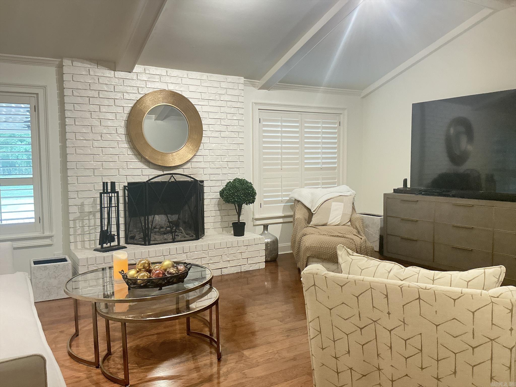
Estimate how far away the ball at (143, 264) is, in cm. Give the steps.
Edges: (135, 265), (151, 265)
Real size ≈ 10.4 cm
Apparent size = 151 - 135 = 16 px
Focal length ≈ 420 px
Distance from the camera = focal length · real size / apparent size = 420 · 10.4 / 16 = 273.0 cm
